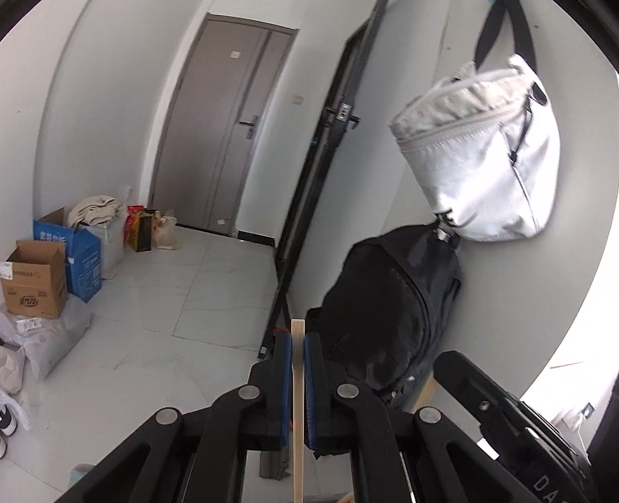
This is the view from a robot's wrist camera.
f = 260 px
camera range to point <360, 276> = 42.3cm
point <306, 99> depth from viewpoint = 195.9cm
point <338, 374> rearward offset from point <425, 411> = 2.2cm
point <179, 202> or point <353, 315> nearer camera = Point <353, 315>
point <254, 201> camera distance = 224.5cm
